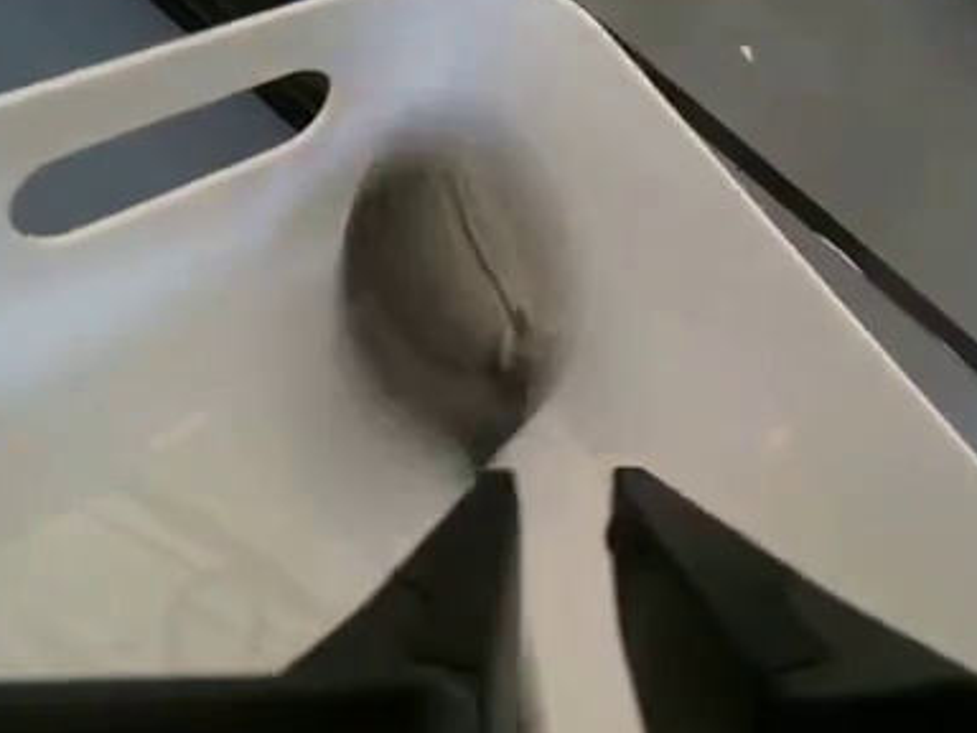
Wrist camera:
Operator: In the direction the gripper is pointing, how far off is the white bin at pixel 54,423 in millimeters?
Robot: Something like 46 millimeters.
Operator: The white bin at pixel 54,423, left of the hand or right of it?
Robot: Going by the photo, left.
